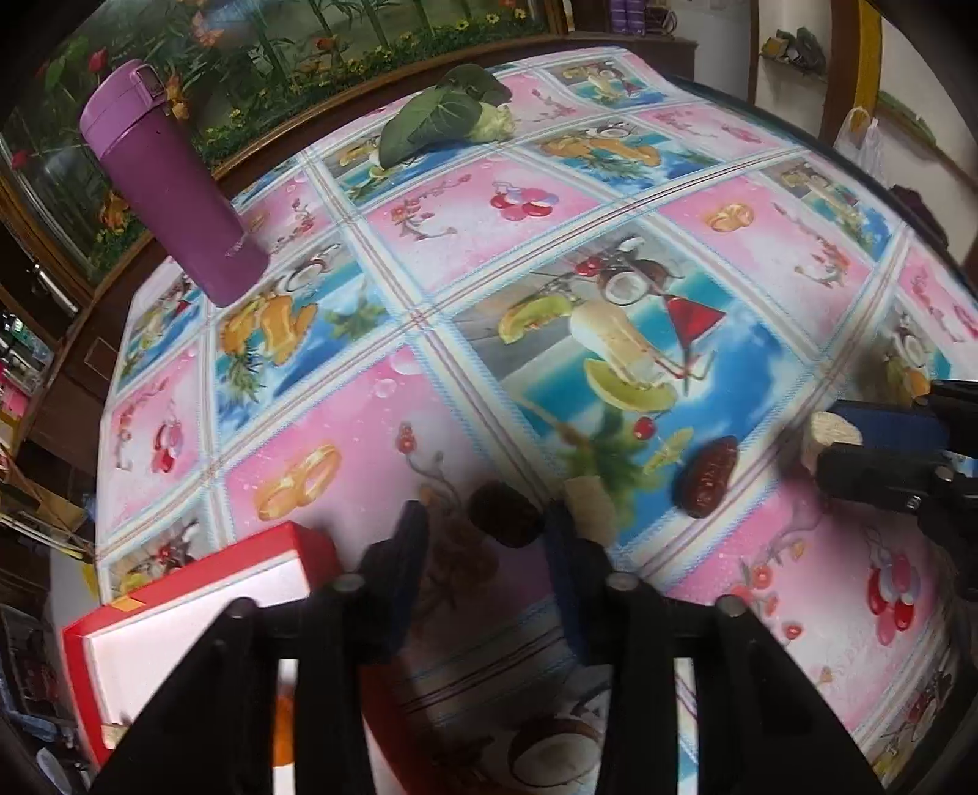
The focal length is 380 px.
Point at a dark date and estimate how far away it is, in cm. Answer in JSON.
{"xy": [505, 512], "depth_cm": 12.7}
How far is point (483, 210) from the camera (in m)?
0.218
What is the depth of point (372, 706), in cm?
8.8
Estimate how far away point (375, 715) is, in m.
0.086
